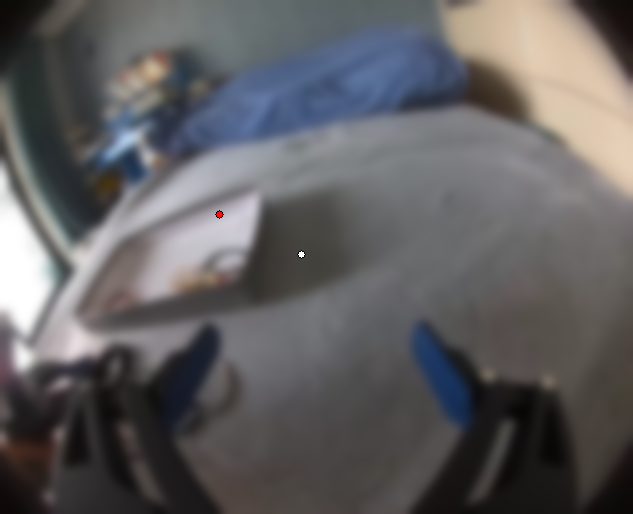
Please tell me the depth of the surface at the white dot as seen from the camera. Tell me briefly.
Somewhere near 24.7 centimeters.
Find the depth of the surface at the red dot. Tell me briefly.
Maybe 34.4 centimeters.
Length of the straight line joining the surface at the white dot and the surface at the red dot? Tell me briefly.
They're about 17.4 centimeters apart.
